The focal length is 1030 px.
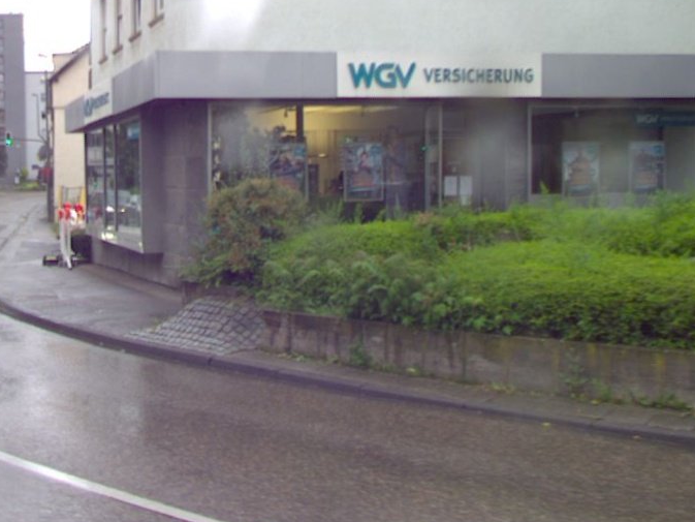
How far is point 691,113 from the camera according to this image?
61.8 ft

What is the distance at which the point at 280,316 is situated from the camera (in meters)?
10.6

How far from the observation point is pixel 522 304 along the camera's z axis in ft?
29.9

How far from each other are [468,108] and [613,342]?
35.8 feet

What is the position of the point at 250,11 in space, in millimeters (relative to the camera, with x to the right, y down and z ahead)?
(-1483, -3698, 15734)

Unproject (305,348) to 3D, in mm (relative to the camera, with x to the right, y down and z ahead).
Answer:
(-448, 840, 10439)

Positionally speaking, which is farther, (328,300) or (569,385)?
(328,300)

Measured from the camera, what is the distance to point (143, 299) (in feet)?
49.5

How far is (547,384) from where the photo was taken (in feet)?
29.2

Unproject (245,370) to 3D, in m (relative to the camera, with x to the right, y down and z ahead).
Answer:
(-1.01, 1.04, 10.17)

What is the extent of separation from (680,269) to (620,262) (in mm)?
491

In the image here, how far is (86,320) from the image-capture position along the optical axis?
43.3ft

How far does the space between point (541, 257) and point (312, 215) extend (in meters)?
3.27

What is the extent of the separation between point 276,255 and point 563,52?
24.0 ft

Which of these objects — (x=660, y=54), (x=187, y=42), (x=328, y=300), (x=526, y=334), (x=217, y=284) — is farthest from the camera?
(x=660, y=54)

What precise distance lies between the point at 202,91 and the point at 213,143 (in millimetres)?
1177

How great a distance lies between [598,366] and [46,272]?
49.7 feet

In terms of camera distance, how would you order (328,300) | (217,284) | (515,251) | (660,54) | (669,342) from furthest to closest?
(660,54) > (217,284) > (328,300) > (515,251) > (669,342)

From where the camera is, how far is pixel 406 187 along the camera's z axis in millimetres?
17375

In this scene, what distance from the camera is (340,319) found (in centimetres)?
1018

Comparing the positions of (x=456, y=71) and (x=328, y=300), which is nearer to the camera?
(x=328, y=300)

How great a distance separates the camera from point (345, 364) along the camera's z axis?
10022 mm

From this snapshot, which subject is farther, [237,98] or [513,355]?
[237,98]
